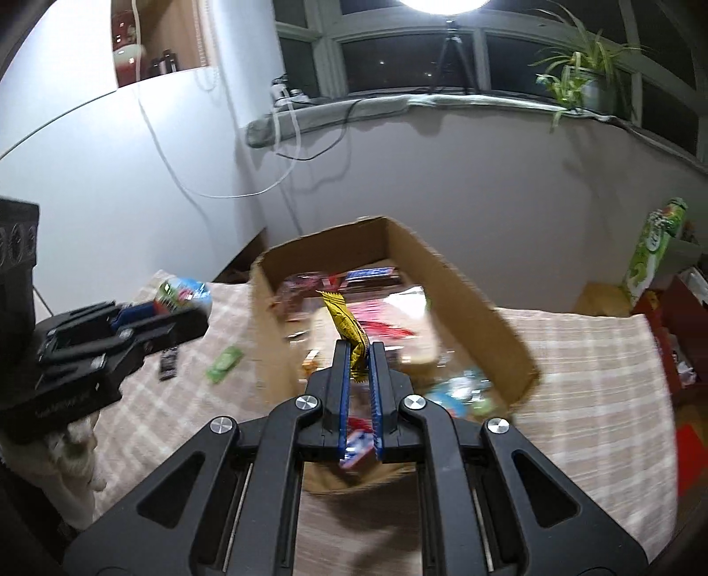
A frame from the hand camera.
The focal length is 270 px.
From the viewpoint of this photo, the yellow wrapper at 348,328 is 12.5 centimeters away.
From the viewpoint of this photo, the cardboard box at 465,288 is 21.3 centimeters away.
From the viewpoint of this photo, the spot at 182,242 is 51.5 centimeters away.
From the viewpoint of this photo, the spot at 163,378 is 24.7 centimeters away.
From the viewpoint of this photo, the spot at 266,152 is 63.3 centimeters away.
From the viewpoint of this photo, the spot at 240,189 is 67.0 centimeters away.
